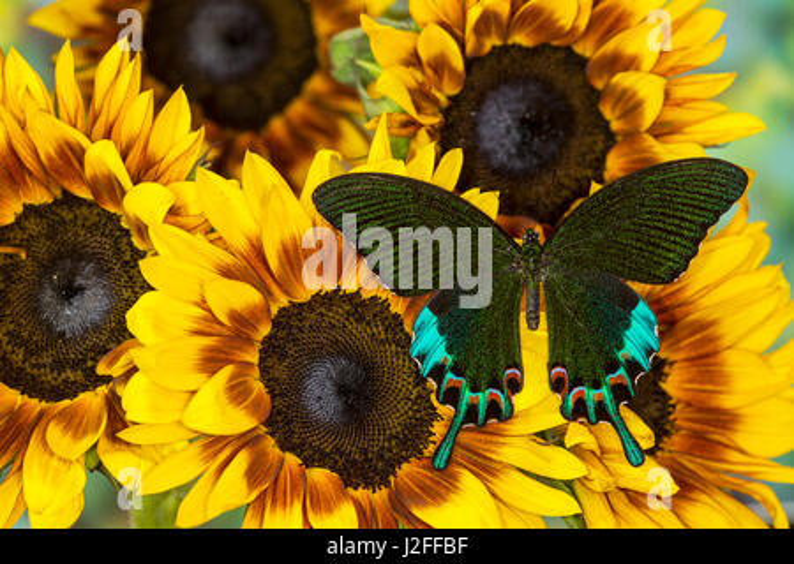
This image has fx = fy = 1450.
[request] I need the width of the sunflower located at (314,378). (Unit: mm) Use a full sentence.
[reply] To fit around the sunflower located at (314,378), the fingers should spread 119mm.
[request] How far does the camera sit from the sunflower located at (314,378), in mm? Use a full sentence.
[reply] Along the camera's viewing axis, the sunflower located at (314,378) is 374mm out.
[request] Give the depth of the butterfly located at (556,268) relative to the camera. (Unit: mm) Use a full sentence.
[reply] Seen from the camera, the butterfly located at (556,268) lies at a depth of 364mm.
